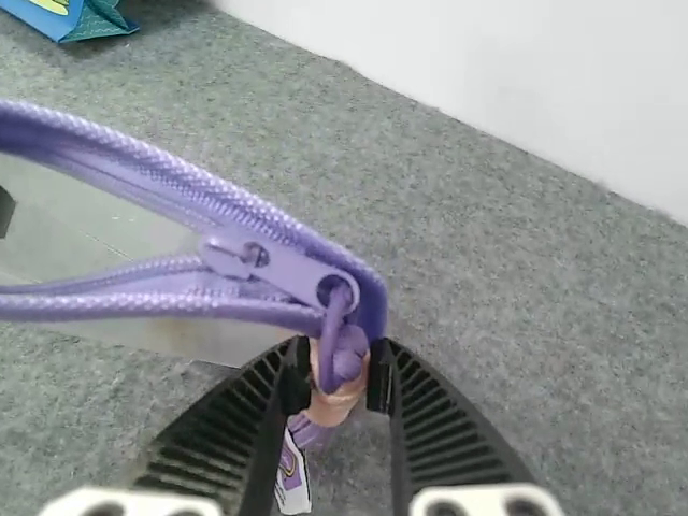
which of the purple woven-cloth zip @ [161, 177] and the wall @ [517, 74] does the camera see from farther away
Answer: The wall.
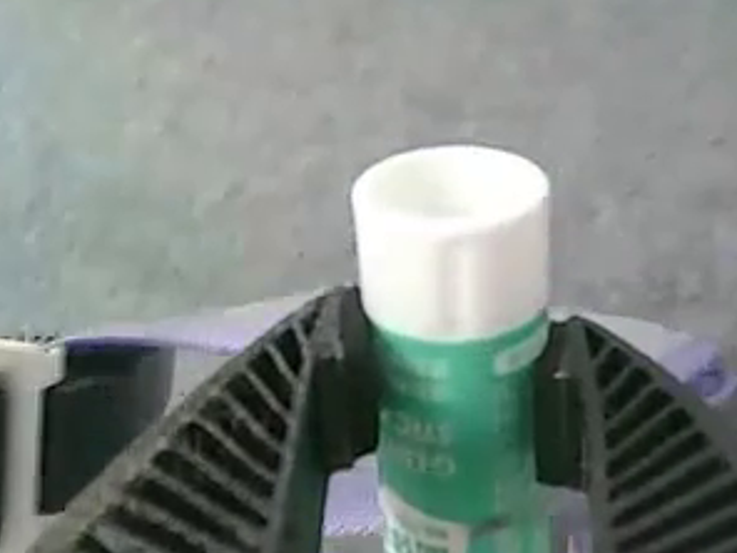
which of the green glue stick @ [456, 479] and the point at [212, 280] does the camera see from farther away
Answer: The point at [212, 280].
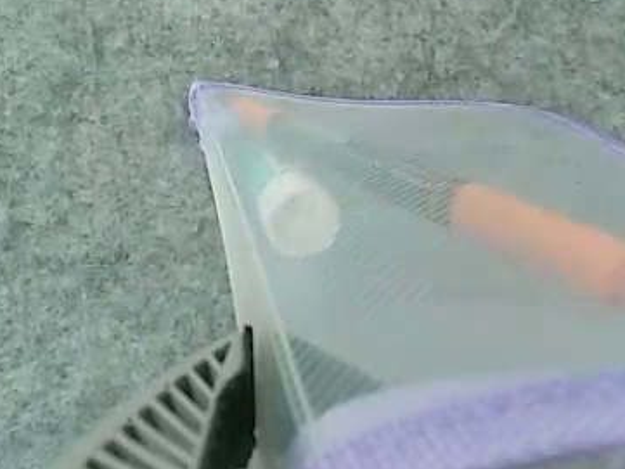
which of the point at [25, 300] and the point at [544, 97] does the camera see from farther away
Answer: The point at [544, 97].
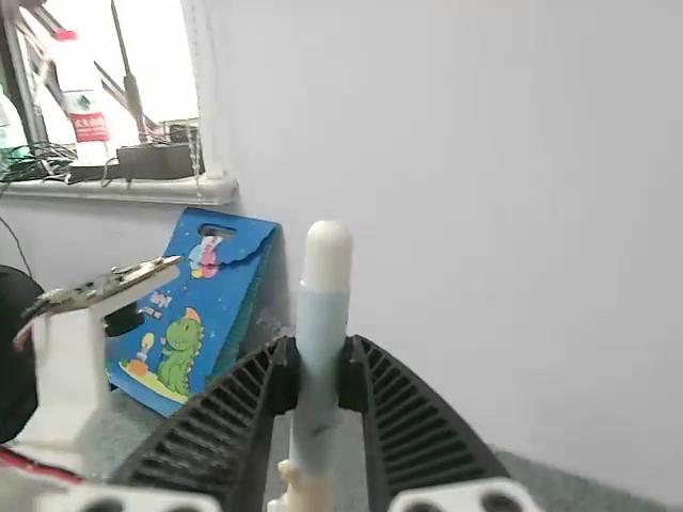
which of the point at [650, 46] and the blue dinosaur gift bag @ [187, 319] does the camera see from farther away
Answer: The blue dinosaur gift bag @ [187, 319].
